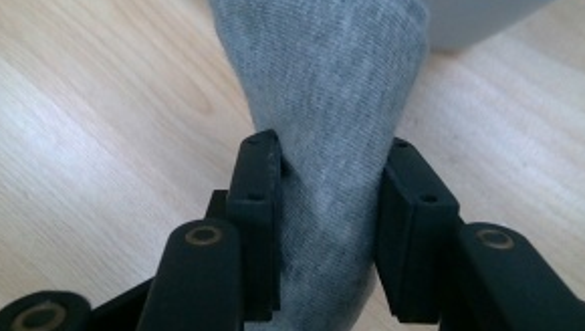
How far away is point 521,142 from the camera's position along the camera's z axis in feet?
0.636

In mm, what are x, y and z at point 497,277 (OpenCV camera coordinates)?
(28, 15, 61)

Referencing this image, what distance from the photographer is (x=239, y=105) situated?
0.195 m

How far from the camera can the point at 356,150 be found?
81mm

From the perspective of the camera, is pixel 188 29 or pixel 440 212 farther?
pixel 188 29

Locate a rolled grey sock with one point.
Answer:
(319,103)

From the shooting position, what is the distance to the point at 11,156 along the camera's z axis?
7.68 inches

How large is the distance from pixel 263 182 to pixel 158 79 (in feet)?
0.452

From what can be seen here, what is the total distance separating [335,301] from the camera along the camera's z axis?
0.090m

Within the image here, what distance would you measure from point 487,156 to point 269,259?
0.150 metres

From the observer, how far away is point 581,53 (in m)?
0.195

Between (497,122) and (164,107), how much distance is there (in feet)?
0.486

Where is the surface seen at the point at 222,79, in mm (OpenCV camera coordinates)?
(-31, -38, 195)

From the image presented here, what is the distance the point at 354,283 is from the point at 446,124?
12.5cm

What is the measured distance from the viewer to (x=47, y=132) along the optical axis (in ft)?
0.640

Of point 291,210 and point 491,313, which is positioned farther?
point 291,210

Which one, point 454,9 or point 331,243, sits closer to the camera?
point 331,243

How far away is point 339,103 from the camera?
0.249 ft
